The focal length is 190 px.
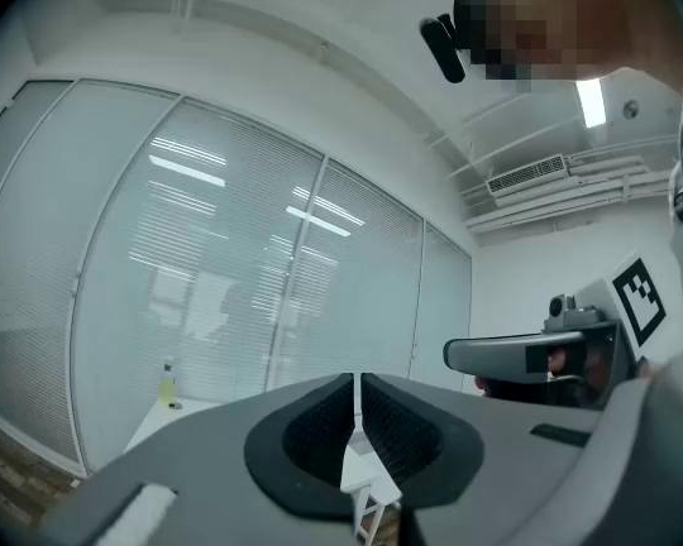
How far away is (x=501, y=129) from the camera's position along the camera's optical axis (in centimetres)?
144.0

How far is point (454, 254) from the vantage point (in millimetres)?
2036

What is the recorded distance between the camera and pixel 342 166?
1.364 m

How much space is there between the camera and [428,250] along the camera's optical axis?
175.8cm

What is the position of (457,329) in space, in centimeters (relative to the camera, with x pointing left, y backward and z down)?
(-128.6, -185.9, 62.3)

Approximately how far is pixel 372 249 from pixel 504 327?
6.233 feet

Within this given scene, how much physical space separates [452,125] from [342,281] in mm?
2144

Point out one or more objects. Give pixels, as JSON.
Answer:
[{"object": "small bottle", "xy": [167, 388]}]

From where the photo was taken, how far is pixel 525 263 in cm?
180.6

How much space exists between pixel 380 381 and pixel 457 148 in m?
2.985

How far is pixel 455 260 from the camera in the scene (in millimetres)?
2035

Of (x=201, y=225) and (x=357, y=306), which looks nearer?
(x=201, y=225)

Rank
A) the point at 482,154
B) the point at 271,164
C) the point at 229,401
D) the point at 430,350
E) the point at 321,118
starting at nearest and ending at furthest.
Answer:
the point at 229,401 < the point at 271,164 < the point at 321,118 < the point at 430,350 < the point at 482,154

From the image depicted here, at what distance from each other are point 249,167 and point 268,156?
154mm

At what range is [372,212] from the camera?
1.454 m

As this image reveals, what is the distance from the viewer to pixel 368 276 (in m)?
1.343

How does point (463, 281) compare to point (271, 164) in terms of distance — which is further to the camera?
point (463, 281)

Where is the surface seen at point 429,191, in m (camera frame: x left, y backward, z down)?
(-0.981, -1.950, -0.935)
